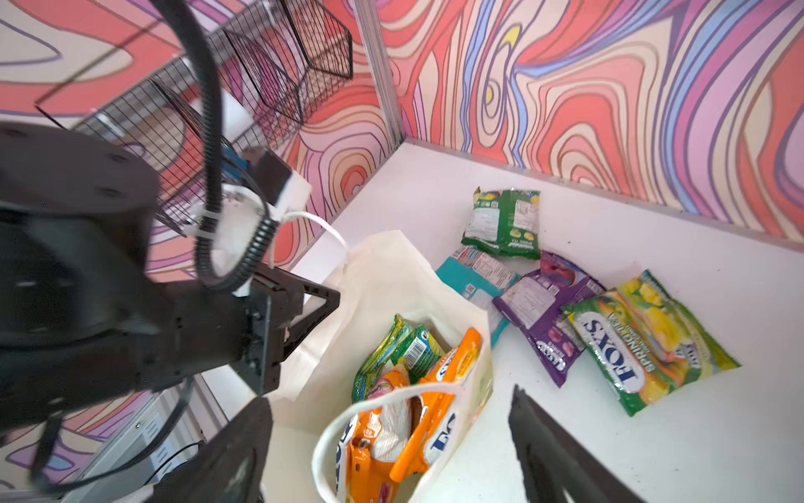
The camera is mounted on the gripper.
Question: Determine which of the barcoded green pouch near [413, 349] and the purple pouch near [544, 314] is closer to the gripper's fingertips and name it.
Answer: The barcoded green pouch

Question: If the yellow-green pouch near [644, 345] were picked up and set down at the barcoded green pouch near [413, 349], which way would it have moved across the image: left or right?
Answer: Left

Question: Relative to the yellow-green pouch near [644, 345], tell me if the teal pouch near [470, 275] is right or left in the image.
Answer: Left

